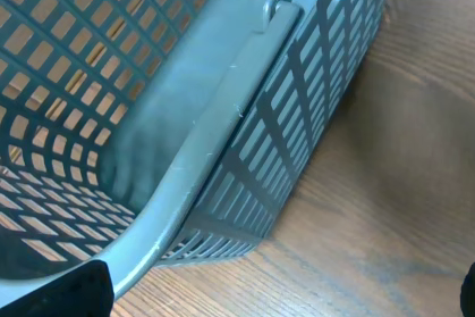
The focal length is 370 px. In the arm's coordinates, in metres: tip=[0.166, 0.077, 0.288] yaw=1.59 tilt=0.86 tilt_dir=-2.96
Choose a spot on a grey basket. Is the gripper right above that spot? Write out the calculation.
Grey basket: pixel (136, 69)
Where the gripper would land: (336, 299)
Error right in the image: about -0.225 m
Error up in the image: about 0.252 m
Image right, in the arm's axes = (cos(yaw), sin(yaw)) = (cos(1.59), sin(1.59)) = (-0.019, 1.000)
Image up, in the arm's axes = (-sin(yaw), cos(yaw)) = (-1.000, -0.019)
Move = error right * image right + error up * image up = -0.225 * (-0.019, 1.000) + 0.252 * (-1.000, -0.019) = (-0.248, -0.230) m
New position = tip + move = (0.166, 0.077) + (-0.248, -0.230) = (-0.082, -0.153) m
Length of the move = sqrt((-0.248)^2 + (-0.230)^2) = 0.338 m
Lined up (within 0.02 m)? 0.338 >= 0.02, so no
